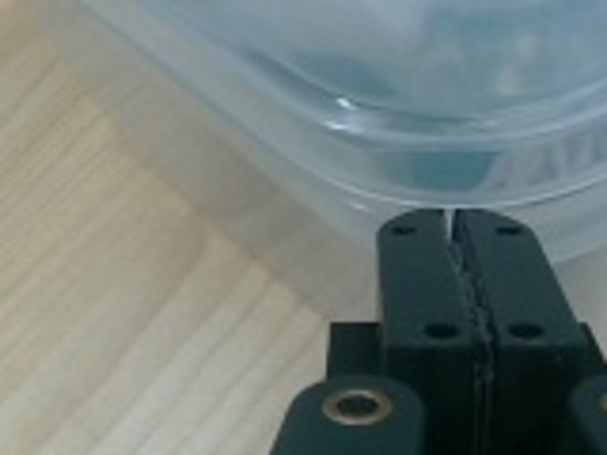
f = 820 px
[request] Distance from camera: which is greater, point (153,331) or point (449,437)?
[reply] point (153,331)
[request] Distance from camera: which is greater, point (343,305) or point (172,183)?
[reply] point (172,183)
[request] distance from camera to point (20,274), in centimeters? Leave out the unit.
[reply] 24.3
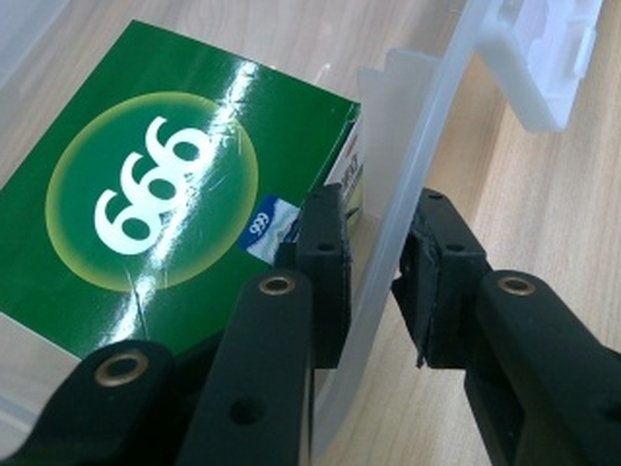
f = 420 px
[request] Distance from camera: which is greater, point (134,298) or point (437,377)?
[reply] point (437,377)
[request] Distance from camera: which is greater, point (177,66) or point (612,329)?
[reply] point (612,329)
[request] distance from camera to point (138,53), in centimeters? Leave out the unit.
[reply] 12.0
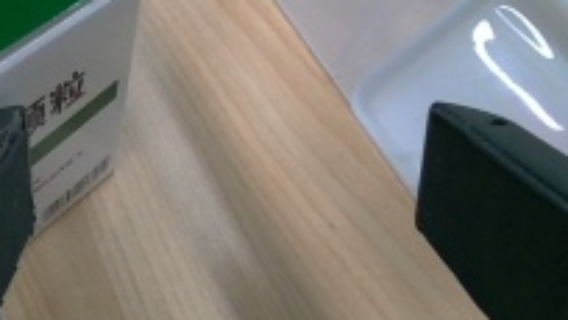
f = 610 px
[request] Distance from camera: which is greater, point (201,73) or point (65,151)?
[reply] point (201,73)
[request] Distance from camera: which is greater, point (154,45) or point (463,129)?
[reply] point (154,45)
[request] distance from camera to point (148,43), in centimeters? Leave out the unit.
[reply] 18.5
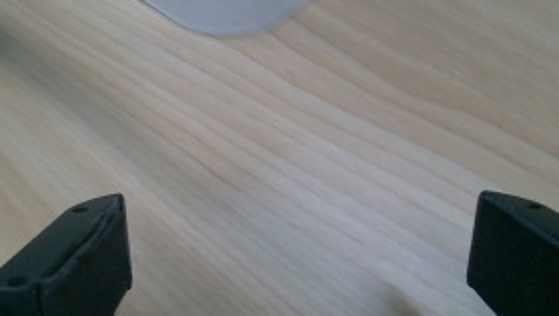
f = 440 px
[request] Distance from camera: which is greater, point (413,231) or point (447,35)?
[reply] point (447,35)
[request] Distance from camera: which is greater, point (341,1) or point (403,291)?
[reply] point (341,1)
[request] distance from camera to point (161,127), in centimeters? Leave out the unit.
[reply] 13.8
